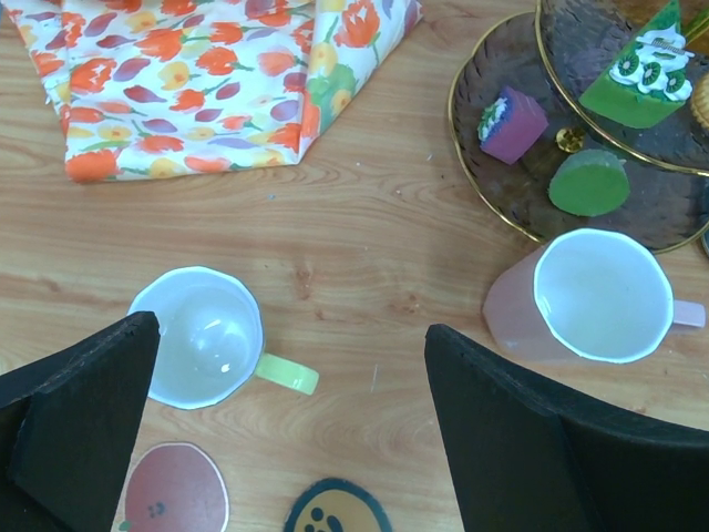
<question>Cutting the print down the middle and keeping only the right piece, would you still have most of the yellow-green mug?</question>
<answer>no</answer>
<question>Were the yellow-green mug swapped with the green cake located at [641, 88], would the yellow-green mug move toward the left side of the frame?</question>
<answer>no</answer>
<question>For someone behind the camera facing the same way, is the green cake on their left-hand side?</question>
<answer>no</answer>
